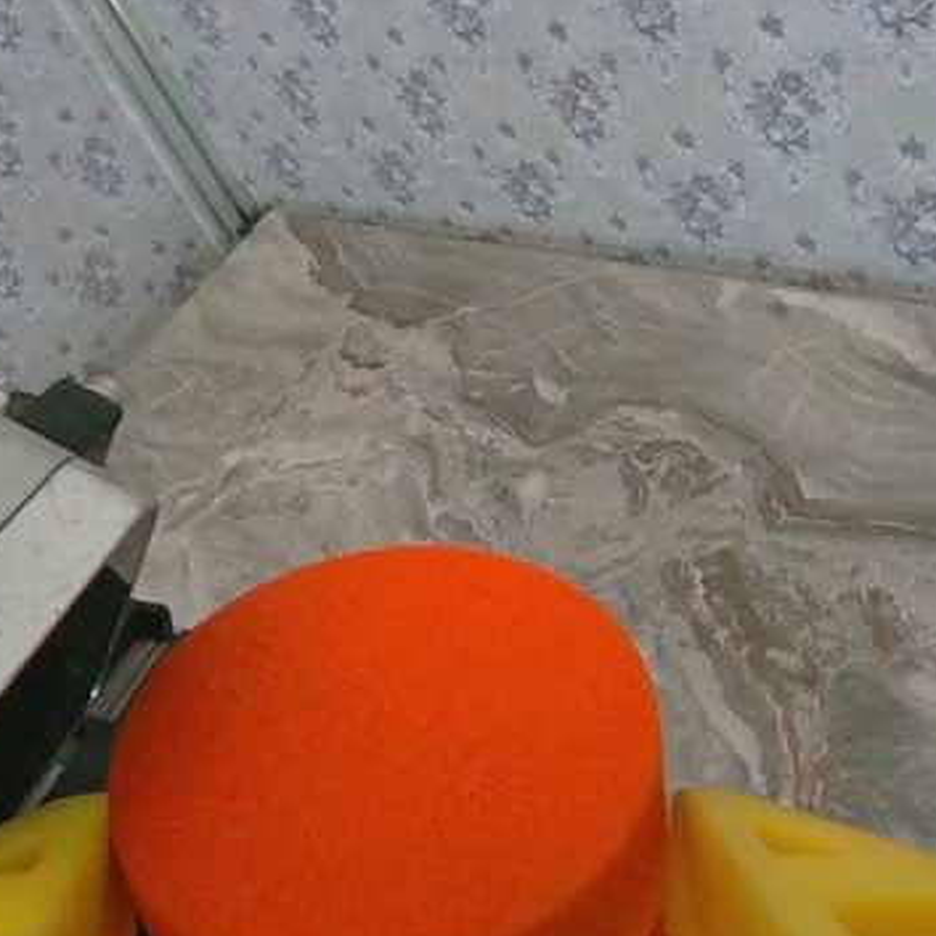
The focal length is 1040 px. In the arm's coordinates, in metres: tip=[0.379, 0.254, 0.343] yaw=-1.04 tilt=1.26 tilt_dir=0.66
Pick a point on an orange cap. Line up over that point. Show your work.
Orange cap: at (385, 749)
Going straight down, the gripper lands at: (399, 849)
Offset right in the picture ≈ 0.005 m
Offset up in the picture ≈ 0.001 m
Picture right, in the arm's axes = (cos(yaw), sin(yaw)) = (cos(-1.04), sin(-1.04)) = (0.506, -0.862)
Picture up, in the arm's axes = (-sin(yaw), cos(yaw)) = (0.862, 0.506)
Move = offset right * picture right + offset up * picture up = 0.005 * (0.506, -0.862) + 0.001 * (0.862, 0.506) = (0.003, -0.004) m
Goal = tip + move = (0.379, 0.254) + (0.003, -0.004) = (0.382, 0.250) m
Distance to move = sqrt(0.003^2 + (-0.004)^2) = 0.005 m
Already lined up (within 0.02 m)? 0.005 < 0.02, so yes
